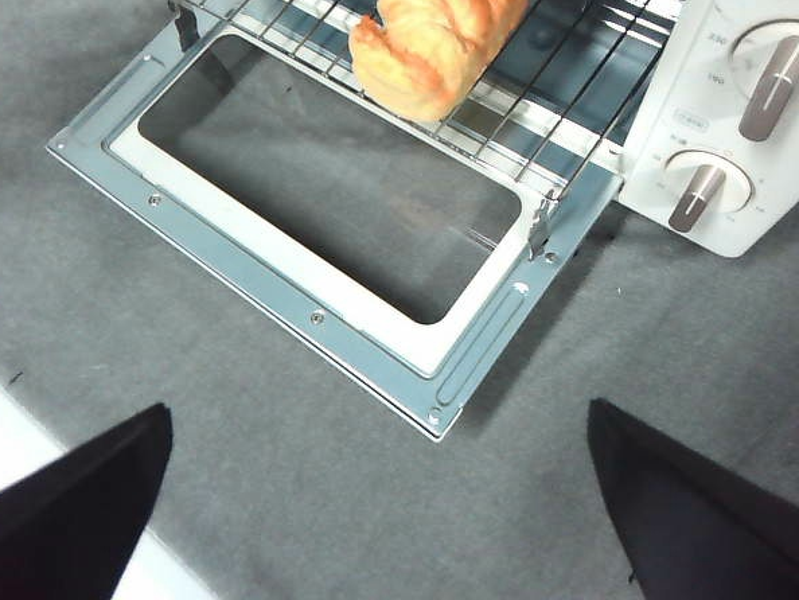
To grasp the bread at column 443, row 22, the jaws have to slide right.
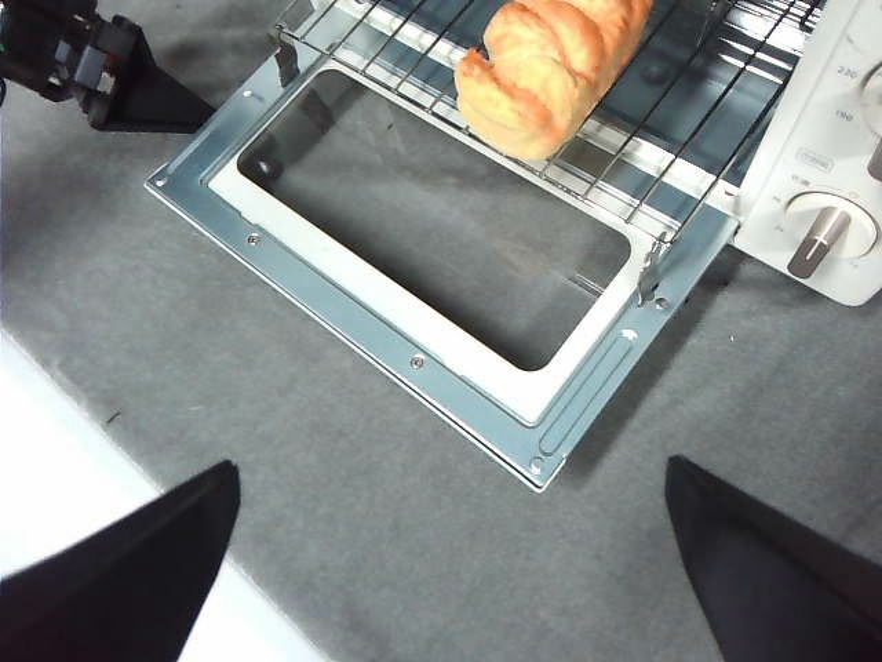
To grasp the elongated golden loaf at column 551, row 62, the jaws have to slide right.
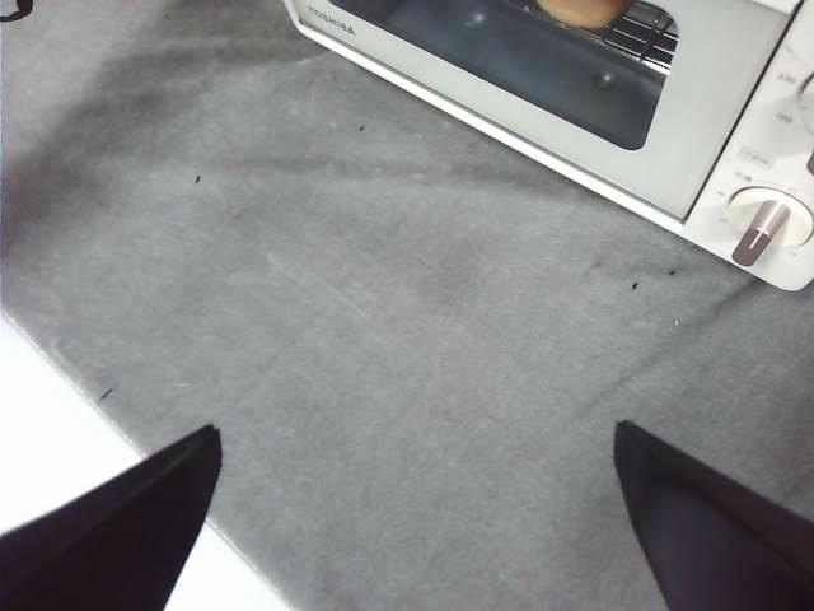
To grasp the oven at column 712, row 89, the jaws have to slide right.
